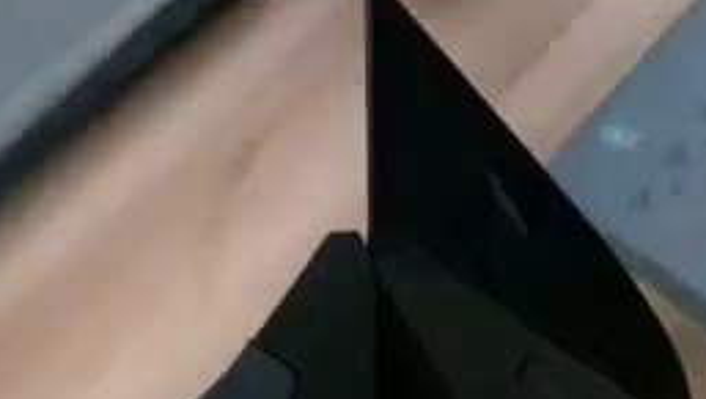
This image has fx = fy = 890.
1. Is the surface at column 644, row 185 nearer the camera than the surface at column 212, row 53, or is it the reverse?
The surface at column 644, row 185.
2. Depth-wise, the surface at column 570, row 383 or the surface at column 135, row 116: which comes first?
The surface at column 570, row 383.
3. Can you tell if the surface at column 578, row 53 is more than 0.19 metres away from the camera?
Yes.
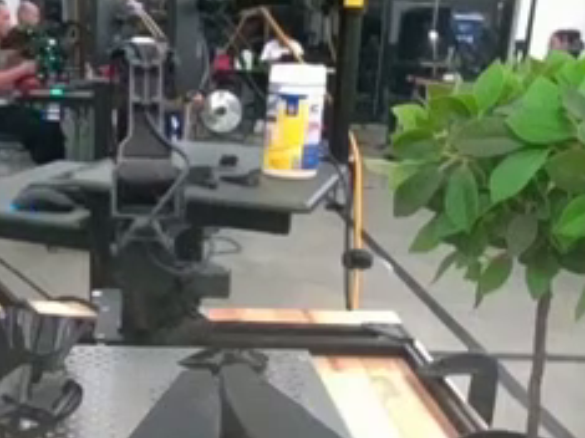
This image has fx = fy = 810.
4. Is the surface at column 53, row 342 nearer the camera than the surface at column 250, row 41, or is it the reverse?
The surface at column 53, row 342.
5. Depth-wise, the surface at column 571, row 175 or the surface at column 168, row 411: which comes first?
The surface at column 168, row 411.
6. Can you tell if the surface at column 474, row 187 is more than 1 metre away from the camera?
No.
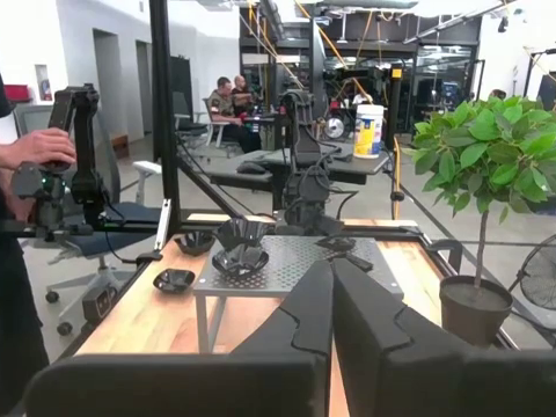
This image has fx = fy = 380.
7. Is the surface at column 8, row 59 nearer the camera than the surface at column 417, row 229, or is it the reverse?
The surface at column 417, row 229.
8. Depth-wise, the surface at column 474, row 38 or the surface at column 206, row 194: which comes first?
The surface at column 206, row 194.
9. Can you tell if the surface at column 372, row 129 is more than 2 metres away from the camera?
No.
